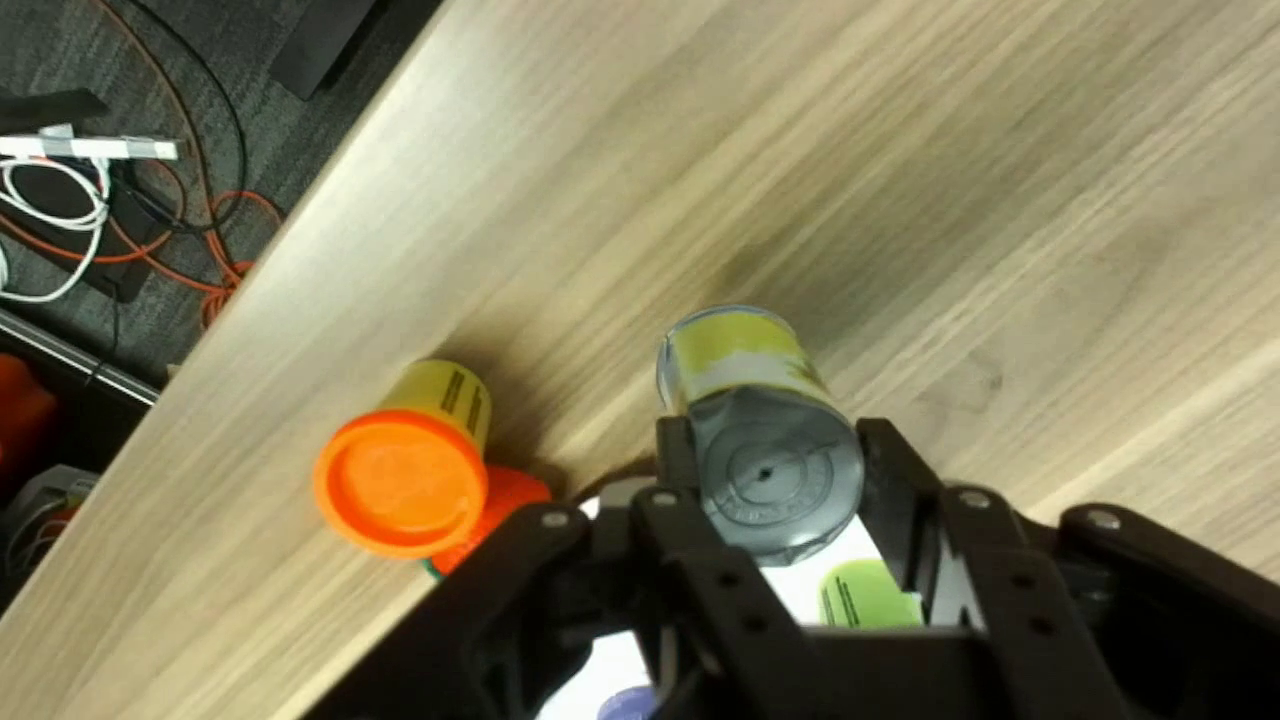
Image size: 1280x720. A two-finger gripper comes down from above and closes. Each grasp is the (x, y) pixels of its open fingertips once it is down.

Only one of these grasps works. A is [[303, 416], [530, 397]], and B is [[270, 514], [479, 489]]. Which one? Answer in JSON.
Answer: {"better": "A", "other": "finger_hits_object"}

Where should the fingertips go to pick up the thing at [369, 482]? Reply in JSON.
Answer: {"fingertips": [[318, 395], [522, 477]]}

